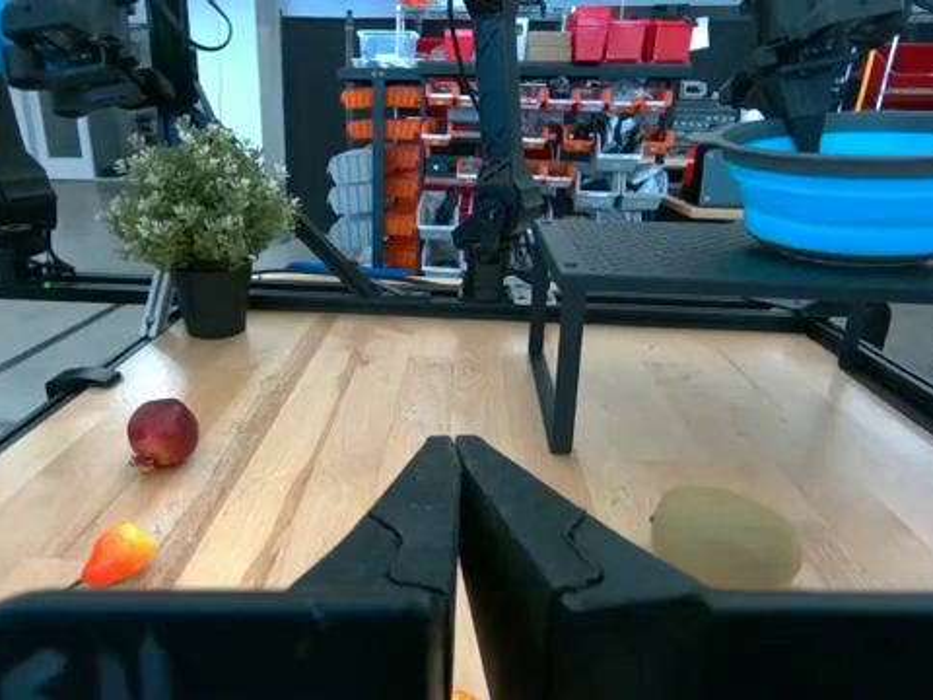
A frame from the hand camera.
Straight-line distance, the blue bowl at (881, 201) to the fruit at (164, 430)? I need it in meters.
Around 0.49 m, point to point.
The fruit at (164, 430) width? I need it in meters.
0.05 m
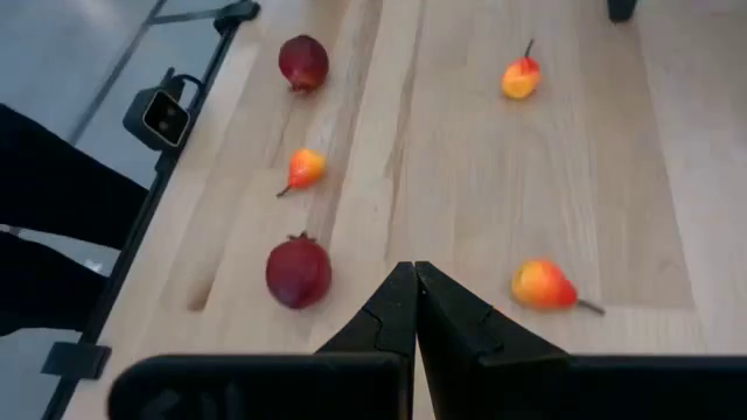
Straight-line distance, the dark red ball fruit at (299, 267) to the thin stem at (585, 303)? I need it in meters.
Around 0.18 m, point to point.
The dark red ball fruit at (299, 267) width? I need it in meters.
0.04 m
